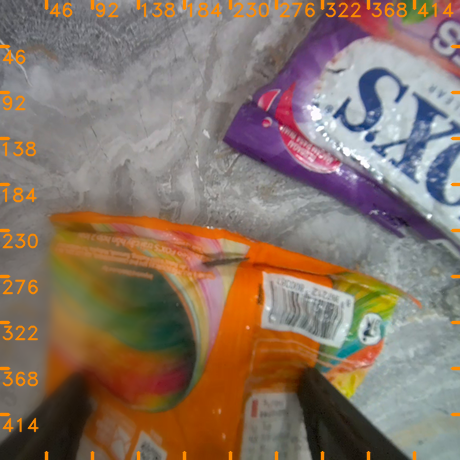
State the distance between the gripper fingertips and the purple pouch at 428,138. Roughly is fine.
Roughly 11 cm.

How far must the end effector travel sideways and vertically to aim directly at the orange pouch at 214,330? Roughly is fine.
Right by 1 cm, up by 3 cm.

